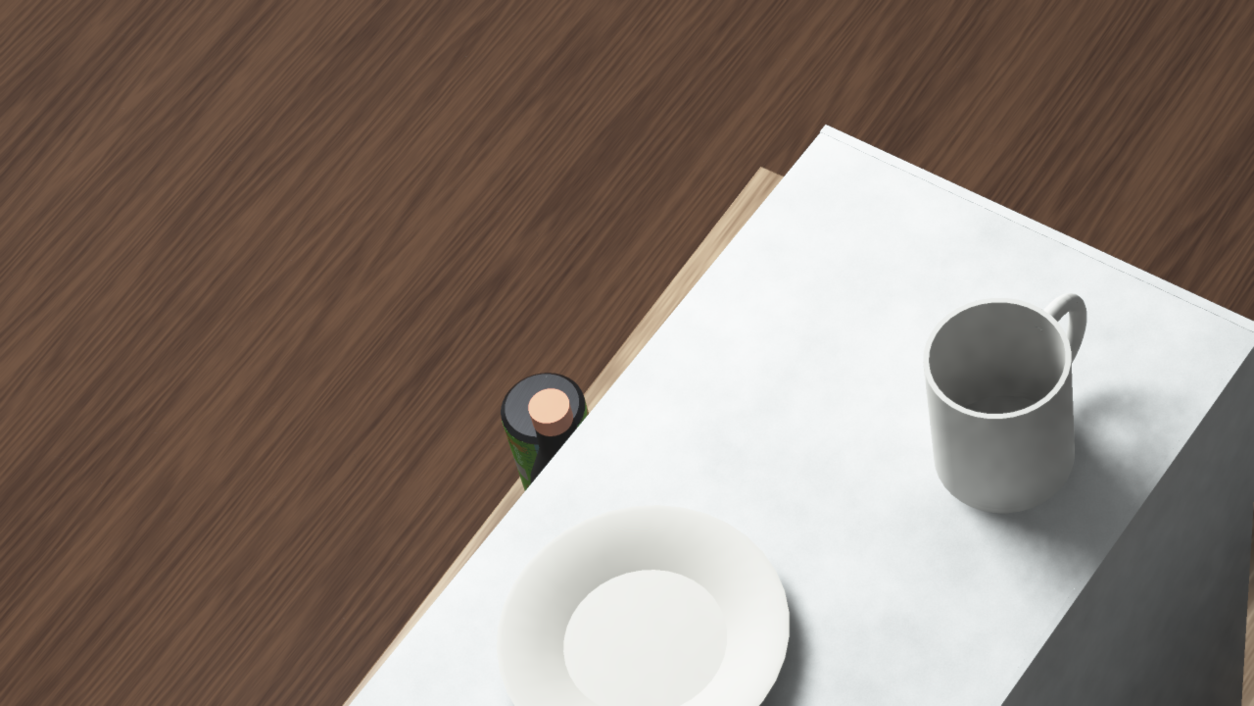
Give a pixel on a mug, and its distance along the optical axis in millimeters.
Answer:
(1002,378), 1588 millimeters

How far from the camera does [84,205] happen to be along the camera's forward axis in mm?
3452

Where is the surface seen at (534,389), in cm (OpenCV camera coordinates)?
(-7.1, 2.8, 220.0)

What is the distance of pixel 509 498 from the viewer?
7.520 feet

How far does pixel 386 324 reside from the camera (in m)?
3.281

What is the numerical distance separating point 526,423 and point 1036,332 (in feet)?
2.338

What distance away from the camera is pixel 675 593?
1560mm

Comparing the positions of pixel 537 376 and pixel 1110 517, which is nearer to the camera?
pixel 1110 517

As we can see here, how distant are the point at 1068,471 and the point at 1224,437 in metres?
0.121

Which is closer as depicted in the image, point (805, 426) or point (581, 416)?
point (805, 426)

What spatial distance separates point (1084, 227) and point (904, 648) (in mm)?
1755

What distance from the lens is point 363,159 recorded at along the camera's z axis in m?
3.429

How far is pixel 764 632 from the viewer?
60.14 inches

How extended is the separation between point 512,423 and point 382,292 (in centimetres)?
114.7

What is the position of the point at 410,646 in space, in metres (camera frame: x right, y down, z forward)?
(-0.119, 0.162, 1.570)

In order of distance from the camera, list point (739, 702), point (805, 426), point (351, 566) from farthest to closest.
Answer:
1. point (351, 566)
2. point (805, 426)
3. point (739, 702)

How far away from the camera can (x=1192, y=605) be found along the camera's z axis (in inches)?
68.42

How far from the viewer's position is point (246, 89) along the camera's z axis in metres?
3.522
